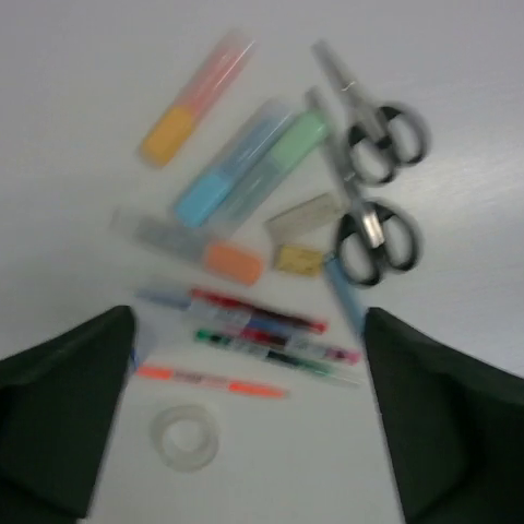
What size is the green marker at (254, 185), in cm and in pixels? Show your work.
Real span ≈ 11.3 cm
Edge pixels: (213, 227), (321, 118)
Span in pixels = √((321 − 213)² + (227 − 118)²) = 153 px
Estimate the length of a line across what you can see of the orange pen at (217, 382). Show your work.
Real span ≈ 12.6 cm
Edge pixels: (138, 369), (287, 395)
Span in pixels = √((287 − 138)² + (395 − 369)²) = 151 px
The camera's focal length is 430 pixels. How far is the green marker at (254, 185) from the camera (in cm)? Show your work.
Depth = focal length × real span ÷ span in pixels = 430 × 11.3 ÷ 153 = 31.8 cm
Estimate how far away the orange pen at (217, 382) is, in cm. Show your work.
Depth = focal length × real span ÷ span in pixels = 430 × 12.6 ÷ 151 = 35.9 cm
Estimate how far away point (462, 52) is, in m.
0.312
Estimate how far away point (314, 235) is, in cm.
33.5
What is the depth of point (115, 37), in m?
0.315
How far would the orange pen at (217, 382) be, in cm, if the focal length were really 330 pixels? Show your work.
Depth = focal length × real span ÷ span in pixels = 330 × 12.6 ÷ 151 = 27.5 cm
